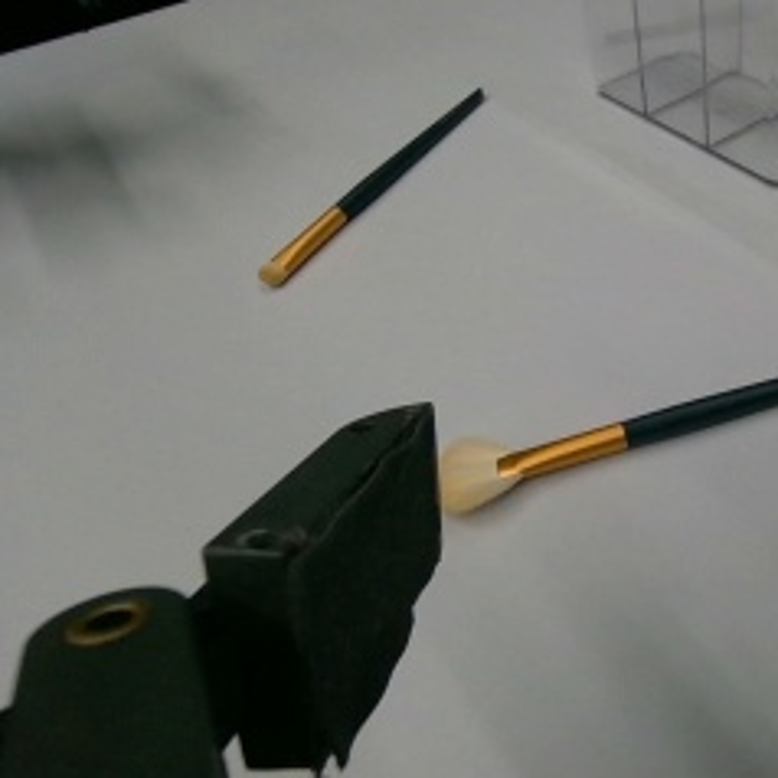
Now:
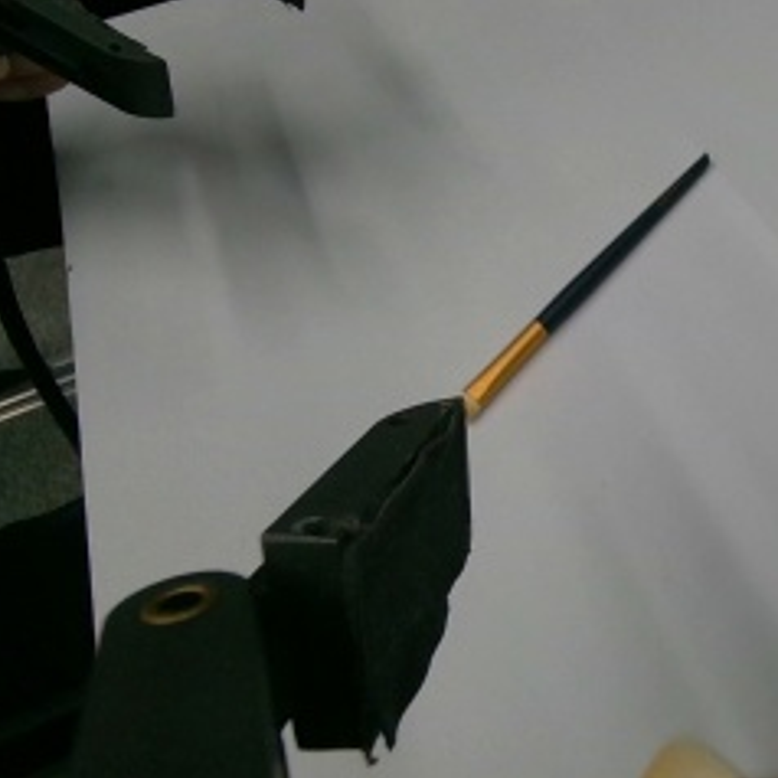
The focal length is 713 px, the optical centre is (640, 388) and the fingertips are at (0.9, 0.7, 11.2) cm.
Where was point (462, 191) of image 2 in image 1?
[266, 147]
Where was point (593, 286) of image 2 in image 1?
[391, 180]
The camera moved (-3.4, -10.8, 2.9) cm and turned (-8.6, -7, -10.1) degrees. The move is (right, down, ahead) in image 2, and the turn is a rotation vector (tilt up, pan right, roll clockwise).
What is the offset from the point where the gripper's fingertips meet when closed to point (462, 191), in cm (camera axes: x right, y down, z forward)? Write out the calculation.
Match in image 1: (266, 147)
Lens distortion: small
Corrected for the turn = (266, 147) rotated by (8.6, 7, 10.1) degrees = (406, -20)
Shift in y = -20 - 191 = -211 px
Pixels from centre = -20 - 388 = -408 px
Depth = (focal length * move down - pixels from centre * move ahead) / shift = (713 * (-10.8) - (-408) * 2.9) / (-211) = (-7700.4 - (-1183.2)) / (-211) = -6517.2 / (-211) = 30.9 cm
Right of the camera = (x - centre x) * depth / focal length = (462 - 640) * 30.9 / 713 = -7.7 cm
Down from the camera = (y - centre y) * depth / focal length = (191 - 388) * 30.9 / 713 = -8.5 cm
Offset = (right, down, depth) - fingertips = (-7.7, -8.5, 30.9) - (0.9, 0.7, 11.2) = (-8.6, -9.2, 19.7) cm
Would the fingertips close on that exact spot? no
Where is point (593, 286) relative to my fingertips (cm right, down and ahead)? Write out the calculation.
Match in image 1: (391, 180)
Lens distortion: small
Corrected for the turn = (391, 180) rotated by (8.6, 7, 10.1) degrees = (523, 32)
Shift in y = 32 - 286 = -254 px
Pixels from centre = 32 - 388 = -356 px
Depth = (focal length * move down - pixels from centre * move ahead) / shift = (713 * (-10.8) - (-356) * 2.9) / (-254) = (-7700.4 - (-1032.4)) / (-254) = -6668 / (-254) = 26.3 cm
Right of the camera = (x - centre x) * depth / focal length = (593 - 640) * 26.3 / 713 = -1.7 cm
Down from the camera = (y - centre y) * depth / focal length = (286 - 388) * 26.3 / 713 = -3.8 cm
Offset = (right, down, depth) - fingertips = (-1.7, -3.8, 26.3) - (0.9, 0.7, 11.2) = (-2.6, -4.5, 15.1) cm
Would the fingertips close on that exact spot? no
